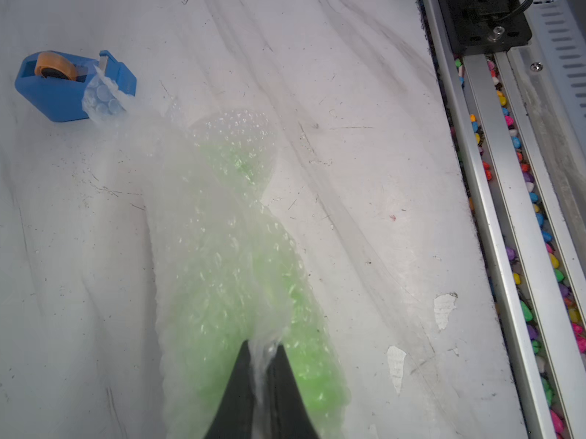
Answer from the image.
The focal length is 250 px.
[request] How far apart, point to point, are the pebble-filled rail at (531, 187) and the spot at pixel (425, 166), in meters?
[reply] 0.089
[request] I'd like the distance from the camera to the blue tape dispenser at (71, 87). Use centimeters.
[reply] 24.6
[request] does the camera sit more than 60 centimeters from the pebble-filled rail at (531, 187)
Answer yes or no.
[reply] no
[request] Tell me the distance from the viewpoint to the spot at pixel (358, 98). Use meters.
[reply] 0.277
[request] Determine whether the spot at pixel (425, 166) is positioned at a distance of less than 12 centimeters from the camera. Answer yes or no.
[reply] no
